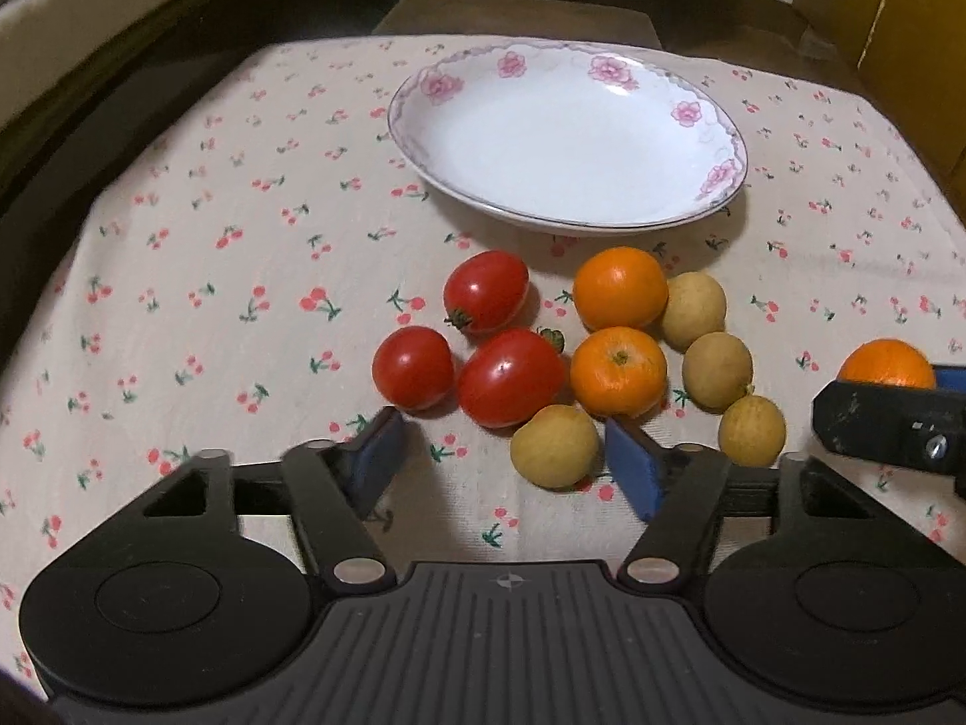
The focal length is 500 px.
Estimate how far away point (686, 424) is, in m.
0.17
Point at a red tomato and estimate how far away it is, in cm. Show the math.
Position in the image: (516, 374)
Edge pixels: (464, 410), (553, 347)
Span in pixels = √((553 − 464)² + (410 − 347)²) = 109 px
True span ≈ 3.6 cm
Depth = focal length × true span ÷ span in pixels = 500 × 3.6 ÷ 109 = 16.5 cm
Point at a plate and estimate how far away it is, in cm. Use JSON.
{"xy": [564, 136], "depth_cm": 27.2}
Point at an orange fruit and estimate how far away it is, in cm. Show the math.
Position in the image: (619, 287)
Edge pixels: (573, 290), (667, 285)
Span in pixels = √((667 − 573)² + (290 − 285)²) = 94 px
True span ≈ 3.6 cm
Depth = focal length × true span ÷ span in pixels = 500 × 3.6 ÷ 94 = 19.1 cm
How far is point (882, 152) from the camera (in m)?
0.31
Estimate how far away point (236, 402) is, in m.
0.17
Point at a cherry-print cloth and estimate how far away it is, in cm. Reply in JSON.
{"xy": [228, 293], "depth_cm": 19.8}
